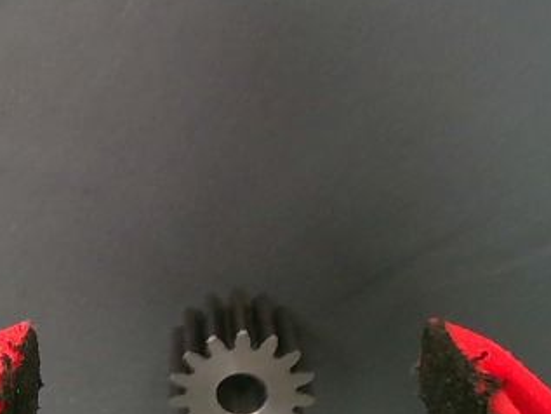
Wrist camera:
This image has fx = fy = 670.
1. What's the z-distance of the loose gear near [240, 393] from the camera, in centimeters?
20.2
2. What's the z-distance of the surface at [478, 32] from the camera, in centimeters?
19.2
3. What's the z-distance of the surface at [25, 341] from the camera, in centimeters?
8.3
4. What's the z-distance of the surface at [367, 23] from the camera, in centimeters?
18.7
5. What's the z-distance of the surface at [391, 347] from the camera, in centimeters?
22.4
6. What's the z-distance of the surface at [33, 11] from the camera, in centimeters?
17.2
